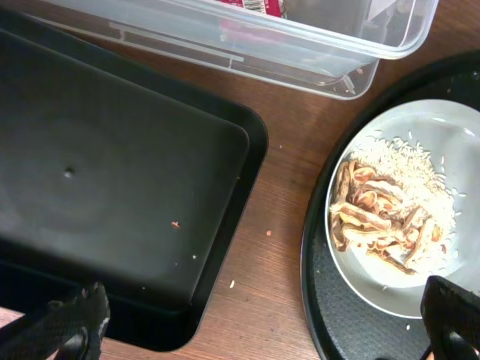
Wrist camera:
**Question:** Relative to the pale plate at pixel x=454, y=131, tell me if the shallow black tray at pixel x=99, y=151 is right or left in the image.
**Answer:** left

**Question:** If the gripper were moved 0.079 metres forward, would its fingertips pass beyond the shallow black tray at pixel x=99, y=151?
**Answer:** No.

